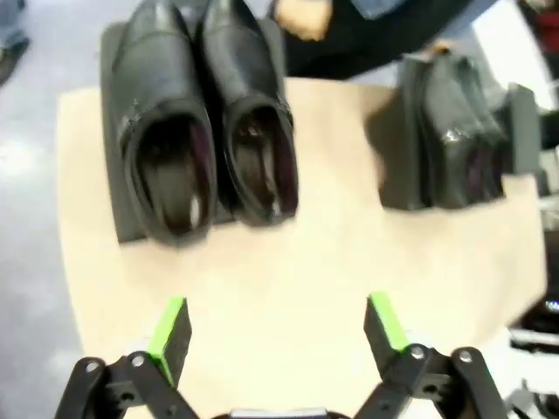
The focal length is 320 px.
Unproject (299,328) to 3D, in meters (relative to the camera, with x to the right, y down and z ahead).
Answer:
(0.029, 0.165, 0.438)

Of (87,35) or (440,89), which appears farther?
(87,35)

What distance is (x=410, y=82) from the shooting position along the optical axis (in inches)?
16.93

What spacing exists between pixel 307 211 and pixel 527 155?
25.99 inches

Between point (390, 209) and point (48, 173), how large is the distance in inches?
50.22

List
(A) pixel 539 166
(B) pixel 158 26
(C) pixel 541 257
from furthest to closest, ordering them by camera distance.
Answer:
(C) pixel 541 257 > (A) pixel 539 166 > (B) pixel 158 26

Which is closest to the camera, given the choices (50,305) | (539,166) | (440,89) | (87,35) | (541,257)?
(440,89)

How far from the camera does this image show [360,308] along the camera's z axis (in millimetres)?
480

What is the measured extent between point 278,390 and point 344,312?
0.516 feet

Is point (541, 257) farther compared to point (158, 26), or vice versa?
point (541, 257)

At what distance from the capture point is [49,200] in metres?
1.048

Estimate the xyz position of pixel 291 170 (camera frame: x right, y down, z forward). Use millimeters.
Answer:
(12, -41, 298)

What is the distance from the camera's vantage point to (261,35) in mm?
311

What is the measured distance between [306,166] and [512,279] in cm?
66.5

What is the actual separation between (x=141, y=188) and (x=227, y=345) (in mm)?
249

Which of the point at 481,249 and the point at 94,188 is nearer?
the point at 94,188

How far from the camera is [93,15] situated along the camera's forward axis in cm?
116.5

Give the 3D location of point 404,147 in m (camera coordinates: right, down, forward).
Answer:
(0.195, -0.103, 0.457)

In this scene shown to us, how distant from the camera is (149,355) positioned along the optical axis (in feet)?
0.304

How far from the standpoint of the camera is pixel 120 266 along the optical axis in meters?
0.359

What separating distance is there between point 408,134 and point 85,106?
471 mm

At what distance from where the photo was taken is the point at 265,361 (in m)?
0.413

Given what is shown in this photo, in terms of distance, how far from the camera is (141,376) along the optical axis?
0.082 m
